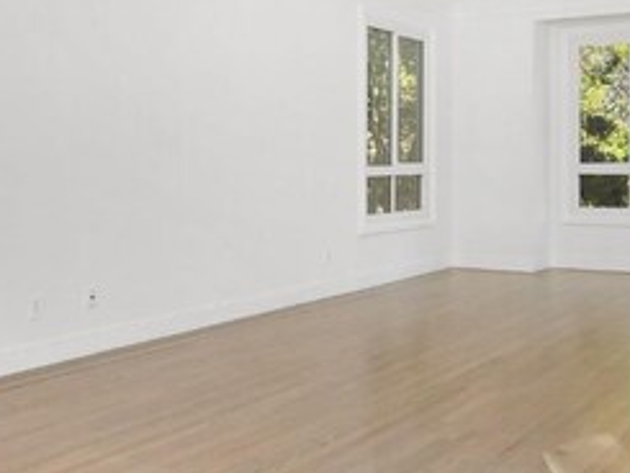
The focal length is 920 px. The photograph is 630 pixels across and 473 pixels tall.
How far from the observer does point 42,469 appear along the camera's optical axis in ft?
11.8

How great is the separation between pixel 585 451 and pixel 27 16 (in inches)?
139

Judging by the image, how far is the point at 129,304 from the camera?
5.64 m

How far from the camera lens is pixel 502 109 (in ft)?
28.6

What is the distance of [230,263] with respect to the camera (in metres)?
6.35

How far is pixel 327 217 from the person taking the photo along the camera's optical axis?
23.9 ft

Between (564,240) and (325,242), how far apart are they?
9.70 ft

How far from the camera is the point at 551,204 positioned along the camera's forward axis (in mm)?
8985

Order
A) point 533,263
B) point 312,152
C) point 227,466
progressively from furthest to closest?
point 533,263, point 312,152, point 227,466

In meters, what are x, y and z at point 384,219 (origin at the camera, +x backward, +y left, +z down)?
(-8.08, -0.62, -0.16)

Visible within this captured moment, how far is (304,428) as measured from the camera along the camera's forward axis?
13.1 feet

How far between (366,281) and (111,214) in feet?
9.43

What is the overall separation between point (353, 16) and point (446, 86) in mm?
1755

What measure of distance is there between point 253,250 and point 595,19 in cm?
427

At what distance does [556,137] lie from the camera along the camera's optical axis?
893 centimetres

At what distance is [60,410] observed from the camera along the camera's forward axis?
4.33 m

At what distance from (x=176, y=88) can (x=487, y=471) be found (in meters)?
3.35

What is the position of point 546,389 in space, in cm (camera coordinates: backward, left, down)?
(-452, -114, 74)

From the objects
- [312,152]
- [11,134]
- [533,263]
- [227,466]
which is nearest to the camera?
[227,466]

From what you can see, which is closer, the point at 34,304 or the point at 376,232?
the point at 34,304

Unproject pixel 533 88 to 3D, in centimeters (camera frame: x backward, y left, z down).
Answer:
(-856, -210, -142)

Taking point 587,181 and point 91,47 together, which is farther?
point 587,181

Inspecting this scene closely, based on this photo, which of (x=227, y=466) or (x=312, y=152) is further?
(x=312, y=152)
